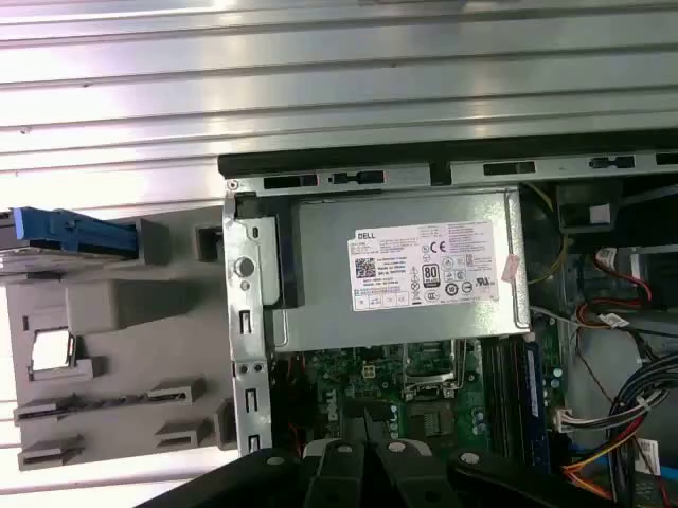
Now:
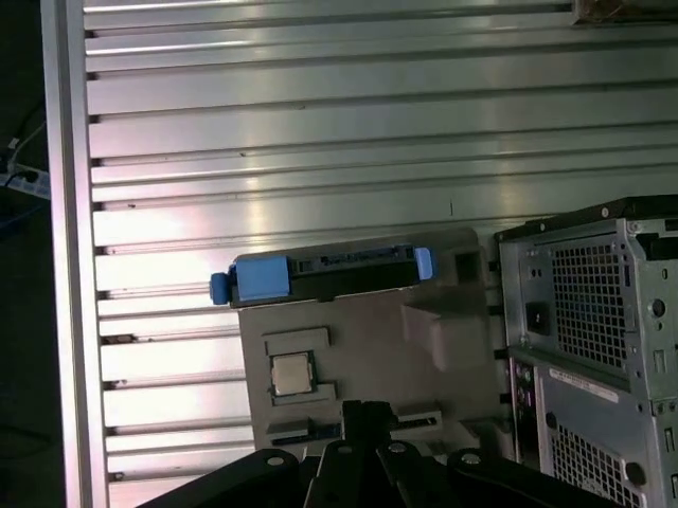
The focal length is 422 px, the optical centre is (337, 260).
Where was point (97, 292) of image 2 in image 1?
out of view
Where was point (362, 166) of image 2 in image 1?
[139, 144]
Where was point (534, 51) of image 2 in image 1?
[318, 28]
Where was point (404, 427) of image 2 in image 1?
[155, 401]
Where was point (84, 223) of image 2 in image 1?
out of view
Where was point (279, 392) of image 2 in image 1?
[36, 367]
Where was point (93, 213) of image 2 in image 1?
out of view
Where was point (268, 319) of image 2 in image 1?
[35, 294]
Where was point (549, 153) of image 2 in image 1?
[329, 131]
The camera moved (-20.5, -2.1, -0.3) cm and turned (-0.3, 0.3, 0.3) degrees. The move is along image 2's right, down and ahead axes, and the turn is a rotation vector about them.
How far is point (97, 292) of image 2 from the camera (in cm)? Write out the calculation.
Same point in image 1: out of view, so can't triangulate
Estimated depth ~ 37.2 cm
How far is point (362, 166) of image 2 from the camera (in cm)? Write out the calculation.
Same point in image 1: (139, 144)
Lens distortion: small
Corrected for the turn = (139, 144) rotated by (0.3, -0.3, -0.3) degrees = (135, 142)
Shift in x = 135 - 362 = -227 px
Pixels from centre = 135 - 337 = -202 px
Depth = (focal length * move right - pixels from centre * move ahead) / shift = (422 * (-20.5) - (-202) * (-0.3)) / (-227) = (-8651 - 60.6) / (-227) = -8711.6 / (-227) = 38.4 cm
